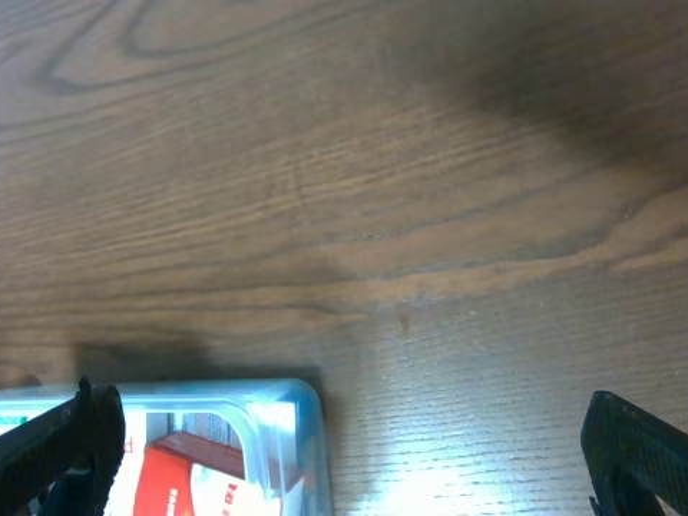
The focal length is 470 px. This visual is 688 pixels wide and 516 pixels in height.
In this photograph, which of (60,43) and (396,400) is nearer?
(396,400)

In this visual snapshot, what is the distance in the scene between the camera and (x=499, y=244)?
261 mm

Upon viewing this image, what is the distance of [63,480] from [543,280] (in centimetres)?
23.4

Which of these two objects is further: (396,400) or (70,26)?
(70,26)

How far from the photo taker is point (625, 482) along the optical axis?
82 mm

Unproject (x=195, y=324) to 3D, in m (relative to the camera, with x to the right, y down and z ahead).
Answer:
(-0.104, 0.047, 0.329)

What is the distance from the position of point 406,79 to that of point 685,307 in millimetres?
198

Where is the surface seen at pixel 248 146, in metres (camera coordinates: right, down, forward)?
(-0.066, -0.077, 0.322)

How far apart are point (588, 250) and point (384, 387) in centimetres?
13.8

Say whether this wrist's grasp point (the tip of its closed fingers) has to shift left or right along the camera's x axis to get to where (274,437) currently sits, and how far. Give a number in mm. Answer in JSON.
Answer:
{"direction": "left", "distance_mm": 41}

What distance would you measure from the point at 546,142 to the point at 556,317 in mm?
97

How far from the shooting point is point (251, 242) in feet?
1.039

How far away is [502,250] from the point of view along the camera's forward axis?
0.260 m

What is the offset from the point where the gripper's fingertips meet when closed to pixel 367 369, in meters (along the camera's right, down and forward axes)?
(0.013, 0.033, 0.189)

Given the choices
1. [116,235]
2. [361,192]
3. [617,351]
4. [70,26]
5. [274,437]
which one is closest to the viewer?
[617,351]

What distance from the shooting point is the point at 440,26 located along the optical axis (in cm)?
28.0

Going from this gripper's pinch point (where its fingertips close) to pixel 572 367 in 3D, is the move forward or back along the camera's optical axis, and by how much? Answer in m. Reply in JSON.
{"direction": "forward", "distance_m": 0.150}

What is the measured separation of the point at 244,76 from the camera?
32.7 centimetres

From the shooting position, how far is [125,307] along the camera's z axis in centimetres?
35.1

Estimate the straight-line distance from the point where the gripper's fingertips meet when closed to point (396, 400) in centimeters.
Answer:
19.1

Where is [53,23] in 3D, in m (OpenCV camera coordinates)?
(-0.247, -0.200, 0.396)

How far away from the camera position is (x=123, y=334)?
0.350m

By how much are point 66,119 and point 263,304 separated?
0.239 meters

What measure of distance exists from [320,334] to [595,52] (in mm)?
226

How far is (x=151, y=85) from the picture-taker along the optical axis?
355 millimetres

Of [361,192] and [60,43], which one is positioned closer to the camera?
[361,192]

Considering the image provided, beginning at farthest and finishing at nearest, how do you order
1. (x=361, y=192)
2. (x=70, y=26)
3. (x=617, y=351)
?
(x=70, y=26) → (x=361, y=192) → (x=617, y=351)
